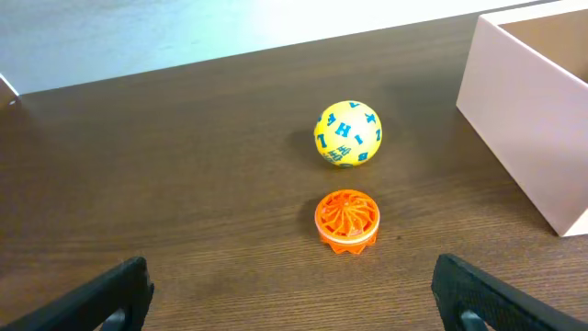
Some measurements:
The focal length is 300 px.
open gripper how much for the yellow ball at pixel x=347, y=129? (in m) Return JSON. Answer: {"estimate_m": 0.063}
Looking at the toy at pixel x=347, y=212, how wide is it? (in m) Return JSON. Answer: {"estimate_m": 0.051}
